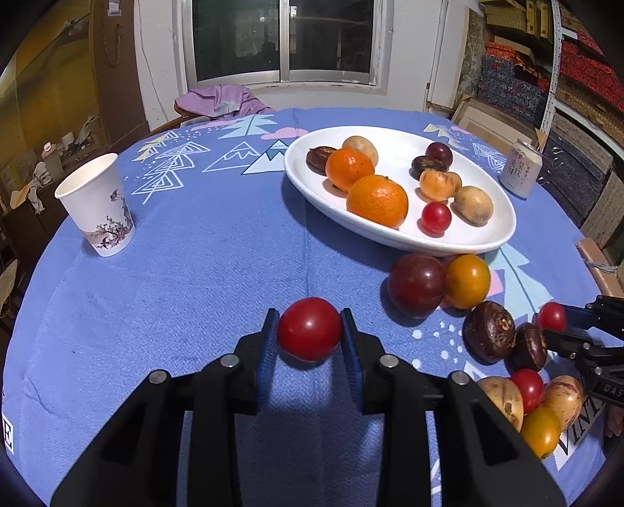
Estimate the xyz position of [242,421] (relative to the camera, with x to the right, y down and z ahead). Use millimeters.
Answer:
(-34, 86, 101)

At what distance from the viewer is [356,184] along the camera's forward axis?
0.166m

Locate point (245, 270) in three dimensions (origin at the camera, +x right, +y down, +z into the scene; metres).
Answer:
(-0.046, 0.009, 0.170)

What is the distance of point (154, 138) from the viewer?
409mm

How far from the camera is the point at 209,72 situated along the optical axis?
99.1cm

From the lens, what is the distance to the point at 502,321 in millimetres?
113

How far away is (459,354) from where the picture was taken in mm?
124

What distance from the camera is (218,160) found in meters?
0.299

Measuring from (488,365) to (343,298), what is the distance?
0.116 meters

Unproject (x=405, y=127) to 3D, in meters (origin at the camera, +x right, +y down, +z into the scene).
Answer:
(0.207, -0.276, 0.428)

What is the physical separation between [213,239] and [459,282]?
18.9cm

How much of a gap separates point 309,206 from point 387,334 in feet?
0.446

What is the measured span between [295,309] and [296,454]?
77 millimetres

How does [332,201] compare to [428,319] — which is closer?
[428,319]

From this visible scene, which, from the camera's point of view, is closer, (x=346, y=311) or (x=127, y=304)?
(x=346, y=311)

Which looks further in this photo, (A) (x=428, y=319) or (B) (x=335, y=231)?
(B) (x=335, y=231)

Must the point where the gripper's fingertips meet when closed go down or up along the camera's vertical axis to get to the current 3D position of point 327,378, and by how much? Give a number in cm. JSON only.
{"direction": "down", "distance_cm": 3.2}

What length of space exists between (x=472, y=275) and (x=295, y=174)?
0.509ft

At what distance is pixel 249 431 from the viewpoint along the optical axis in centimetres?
9.7

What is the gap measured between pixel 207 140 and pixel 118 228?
10.06 inches

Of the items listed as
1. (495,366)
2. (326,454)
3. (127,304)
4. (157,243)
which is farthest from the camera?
(157,243)

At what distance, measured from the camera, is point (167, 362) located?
0.118 m

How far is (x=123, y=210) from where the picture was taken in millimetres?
173

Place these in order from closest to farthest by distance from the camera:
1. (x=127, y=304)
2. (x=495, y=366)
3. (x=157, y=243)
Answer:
(x=495, y=366) → (x=127, y=304) → (x=157, y=243)

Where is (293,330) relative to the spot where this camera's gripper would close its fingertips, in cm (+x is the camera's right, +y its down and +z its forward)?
(-0.6, -0.2, -2.6)

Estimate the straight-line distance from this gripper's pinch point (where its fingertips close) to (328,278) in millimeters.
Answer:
43

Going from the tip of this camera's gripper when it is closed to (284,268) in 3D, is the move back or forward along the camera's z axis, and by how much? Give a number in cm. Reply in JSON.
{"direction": "forward", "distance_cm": 4.1}
